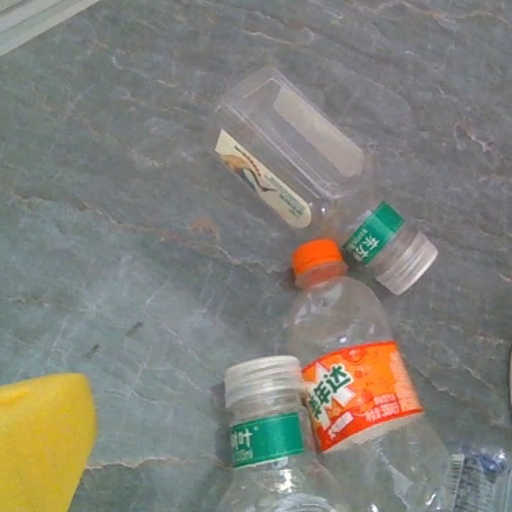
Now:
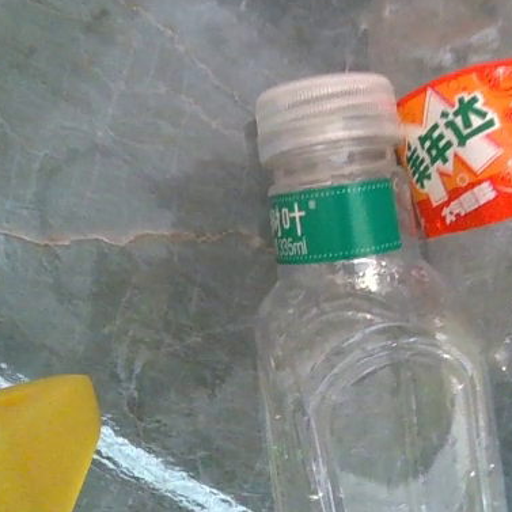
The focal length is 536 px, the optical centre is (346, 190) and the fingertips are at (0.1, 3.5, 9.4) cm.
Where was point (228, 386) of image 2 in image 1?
out of view
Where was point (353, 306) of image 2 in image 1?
[277, 489]
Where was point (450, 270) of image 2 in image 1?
[335, 470]
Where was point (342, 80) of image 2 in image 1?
[272, 360]
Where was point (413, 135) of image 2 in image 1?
[311, 388]
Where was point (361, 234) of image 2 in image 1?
[281, 444]
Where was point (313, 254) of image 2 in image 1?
[255, 457]
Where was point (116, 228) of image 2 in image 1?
[131, 456]
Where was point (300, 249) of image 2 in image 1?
[249, 455]
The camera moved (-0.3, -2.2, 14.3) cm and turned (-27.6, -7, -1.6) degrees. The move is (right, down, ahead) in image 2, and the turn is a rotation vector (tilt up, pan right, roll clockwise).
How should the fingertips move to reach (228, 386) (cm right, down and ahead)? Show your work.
Same point in image 1: out of view, so can't triangulate
Estimated depth ≈ 17.1 cm
Right of the camera = (x − centre x) × depth / focal length = (228 − 346) × 17.1 / 536 = -3.8 cm
Down from the camera = (y − centre y) × depth / focal length = (386 − 190) × 17.1 / 536 = 6.3 cm
From the fingertips = (right, down, depth) − fingertips = (-3.8, 6.3, 17.1) − (0.1, 3.5, 9.4) = (-3.9, 2.8, 7.7) cm
Between the fingers? no
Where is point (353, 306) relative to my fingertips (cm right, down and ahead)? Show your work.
Same point in image 1: (277, 489)
Lens distortion: small
Without the rotation = (277, 489) rotated by (27.6, 7, 1.6) degrees = (345, 202)
Disparity in y = 202 − 306 = -104 px
Pixels from centre = 202 − 190 = 12 px
Depth = (focal length × move down − pixels from centre × move ahead) / disparity = (536 × (-2.2) − 12 × 14.3) / (-104) = (-1179.2 − 171.6) / (-104) = -1350.8 / (-104) = 13.0 cm
Right of the camera = (x − centre x) × depth / focal length = (353 − 346) × 13.0 / 536 = 0.2 cm
Down from the camera = (y − centre y) × depth / focal length = (306 − 190) × 13.0 / 536 = 2.8 cm
From the fingertips = (right, down, depth) − fingertips = (0.2, 2.8, 13.0) − (0.1, 3.5, 9.4) = (0.1, -0.7, 3.6) cm
Between the fingers? no
